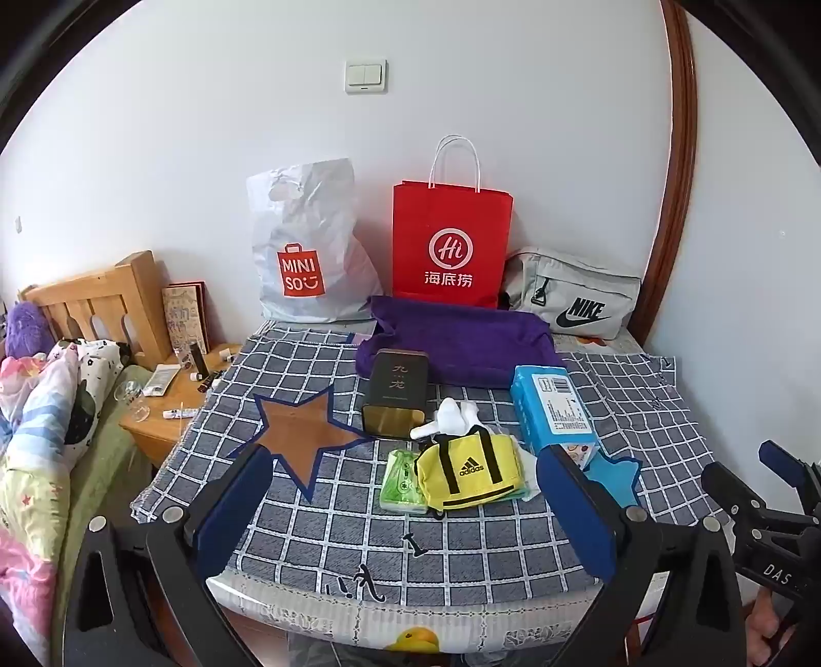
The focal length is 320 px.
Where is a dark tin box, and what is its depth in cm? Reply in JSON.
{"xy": [396, 393], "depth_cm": 39.5}
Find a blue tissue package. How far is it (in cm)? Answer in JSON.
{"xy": [554, 411], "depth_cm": 38.4}
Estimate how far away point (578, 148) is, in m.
0.532
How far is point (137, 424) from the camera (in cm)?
57.3
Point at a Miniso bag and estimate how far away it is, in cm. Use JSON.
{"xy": [308, 257], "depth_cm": 51.1}
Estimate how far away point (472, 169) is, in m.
0.589
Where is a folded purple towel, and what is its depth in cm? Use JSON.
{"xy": [457, 341], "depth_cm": 59.7}
